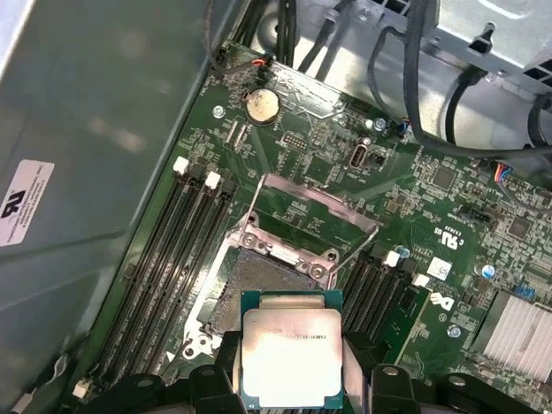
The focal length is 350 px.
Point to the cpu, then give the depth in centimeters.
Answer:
[291,348], 15.0 centimeters

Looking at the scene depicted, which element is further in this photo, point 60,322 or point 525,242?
point 525,242

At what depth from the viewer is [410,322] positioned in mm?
196

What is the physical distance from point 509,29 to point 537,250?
0.497 feet

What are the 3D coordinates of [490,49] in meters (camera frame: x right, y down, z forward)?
(0.086, -0.063, 0.140)

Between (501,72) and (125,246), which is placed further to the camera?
(125,246)

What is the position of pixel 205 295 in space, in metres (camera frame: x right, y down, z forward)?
(-0.045, 0.056, 0.221)

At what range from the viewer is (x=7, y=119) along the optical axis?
82 millimetres

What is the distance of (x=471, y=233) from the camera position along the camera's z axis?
22.5cm

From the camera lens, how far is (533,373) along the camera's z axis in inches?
8.66

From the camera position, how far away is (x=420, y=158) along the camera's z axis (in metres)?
0.223

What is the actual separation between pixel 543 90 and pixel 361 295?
184 mm

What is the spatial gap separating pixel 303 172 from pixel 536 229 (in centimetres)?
15.5

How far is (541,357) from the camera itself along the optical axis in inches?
8.65

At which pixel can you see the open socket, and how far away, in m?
(267, 274), 0.219 m

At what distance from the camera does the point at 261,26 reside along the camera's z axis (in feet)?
0.773

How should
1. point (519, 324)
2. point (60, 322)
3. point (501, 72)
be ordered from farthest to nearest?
point (519, 324) > point (60, 322) > point (501, 72)

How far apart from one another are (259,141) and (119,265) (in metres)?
0.120

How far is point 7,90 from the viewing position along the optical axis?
0.246 feet
